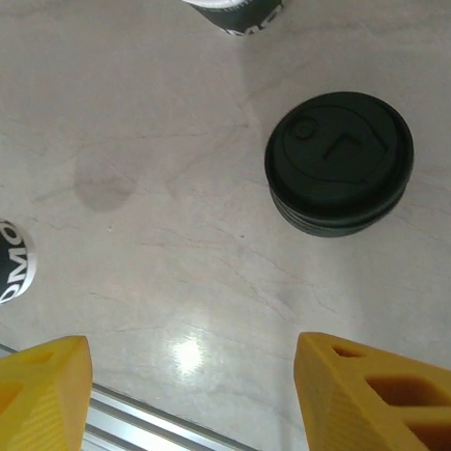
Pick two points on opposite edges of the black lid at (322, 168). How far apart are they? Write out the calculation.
Real span ≈ 8.6 cm
Endpoints: (270, 183), (411, 143)
Span in pixels = √((411 − 270)² + (183 − 143)²) = 147 px
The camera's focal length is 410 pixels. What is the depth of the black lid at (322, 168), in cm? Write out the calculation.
Distance from the camera = focal length × real span ÷ span in pixels = 410 × 8.6 ÷ 147 = 24.0 cm
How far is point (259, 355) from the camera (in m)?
0.356
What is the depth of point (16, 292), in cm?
28.6
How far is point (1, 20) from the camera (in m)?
0.418
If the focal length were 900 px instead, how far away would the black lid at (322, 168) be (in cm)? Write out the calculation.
Distance from the camera = focal length × real span ÷ span in pixels = 900 × 8.6 ÷ 147 = 52.7 cm
